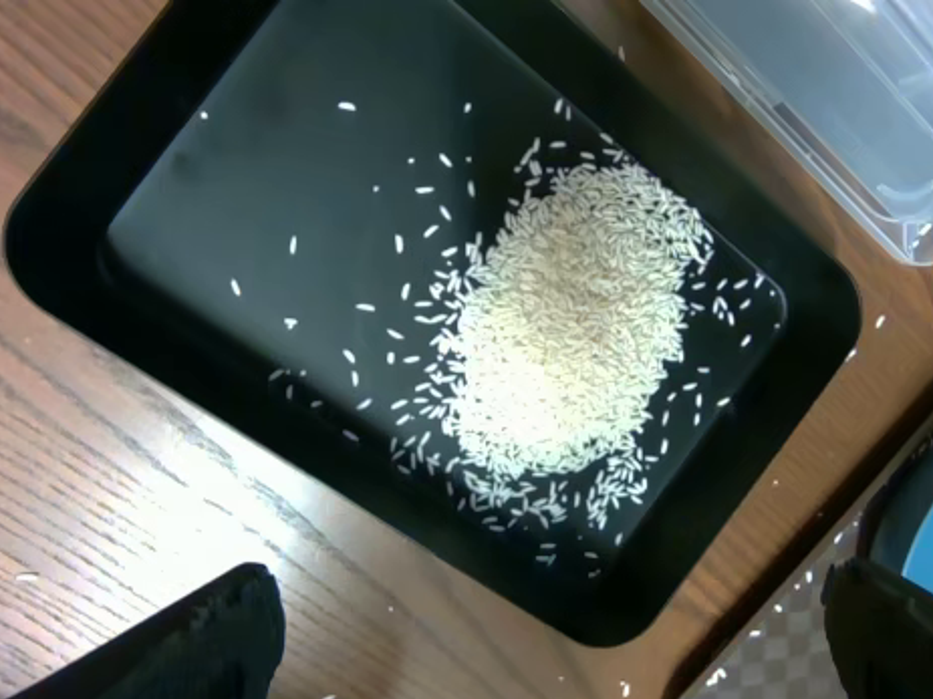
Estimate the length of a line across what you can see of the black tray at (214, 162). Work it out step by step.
Physical size ≈ 27.7 cm
Edge pixels: (132, 53), (775, 454)
Apparent size = √((775 − 132)² + (454 − 53)²) = 758 px
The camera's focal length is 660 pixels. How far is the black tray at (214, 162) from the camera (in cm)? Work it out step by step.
Depth = focal length × physical size / apparent size = 660 × 27.7 / 758 = 24.1 cm
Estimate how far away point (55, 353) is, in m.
0.245
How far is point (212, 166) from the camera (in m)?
0.246
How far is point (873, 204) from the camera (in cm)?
30.4
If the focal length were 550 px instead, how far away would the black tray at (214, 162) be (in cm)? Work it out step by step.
Depth = focal length × physical size / apparent size = 550 × 27.7 / 758 = 20.1 cm
